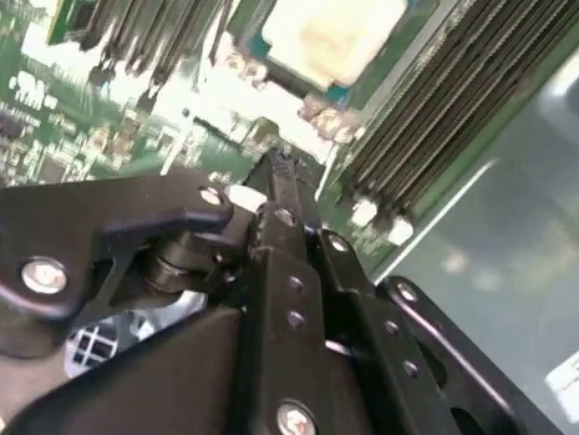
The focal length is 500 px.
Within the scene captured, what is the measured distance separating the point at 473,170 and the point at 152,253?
0.551ft

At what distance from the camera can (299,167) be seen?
162 millimetres

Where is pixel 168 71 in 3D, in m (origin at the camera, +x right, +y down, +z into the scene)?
(-0.049, -0.060, 0.198)

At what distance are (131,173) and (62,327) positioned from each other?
0.167 m

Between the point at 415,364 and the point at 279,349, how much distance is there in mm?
29

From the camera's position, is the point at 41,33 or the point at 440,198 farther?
the point at 440,198

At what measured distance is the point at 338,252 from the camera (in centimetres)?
12.8

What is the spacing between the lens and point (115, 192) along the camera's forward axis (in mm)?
94

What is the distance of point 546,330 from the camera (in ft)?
0.532

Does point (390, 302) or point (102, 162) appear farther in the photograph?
point (102, 162)

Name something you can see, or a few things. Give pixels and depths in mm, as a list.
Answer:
- cpu [341,10]: 183 mm

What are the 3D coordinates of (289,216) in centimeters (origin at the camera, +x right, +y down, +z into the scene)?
(0.0, 0.0, 13.2)

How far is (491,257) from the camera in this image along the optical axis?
19.7 cm

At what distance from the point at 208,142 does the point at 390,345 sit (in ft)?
0.488

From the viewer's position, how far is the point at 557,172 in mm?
188

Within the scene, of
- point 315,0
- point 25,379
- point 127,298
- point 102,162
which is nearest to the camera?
point 25,379

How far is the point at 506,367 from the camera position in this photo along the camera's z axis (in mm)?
168

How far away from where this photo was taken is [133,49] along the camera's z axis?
0.190 m
